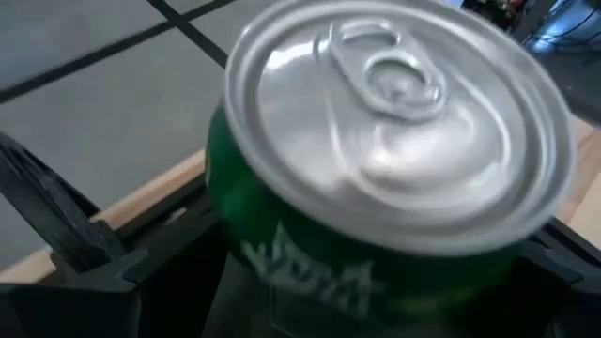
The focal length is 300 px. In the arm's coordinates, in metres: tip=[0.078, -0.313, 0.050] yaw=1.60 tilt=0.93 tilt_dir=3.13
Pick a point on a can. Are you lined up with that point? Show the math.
Can: pixel (391, 148)
Going straight down, the gripper lands at: (335, 220)
Error right in the picture ≈ 0.005 m
Error up in the picture ≈ -0.005 m, after correcting for the viewing angle (in raw pixels, the point is above the landing spot)
Picture right, in the arm's axes = (cos(yaw), sin(yaw)) = (cos(1.60), sin(1.60)) = (-0.029, 1.000)
Picture up, in the arm's axes = (-sin(yaw), cos(yaw)) = (-1.000, -0.029)
Move = error right × picture right + error up × picture up = 0.005 × (-0.029, 1.000) + (-0.005) × (-1.000, -0.029) = (0.005, 0.005) m
Goal = tip + move = (0.078, -0.313) + (0.005, 0.005) = (0.083, -0.308) m
Length of the move = √(0.005² + 0.005²) = 0.007 m
Lined up (within 0.02 m)? 0.007 < 0.02, so yes
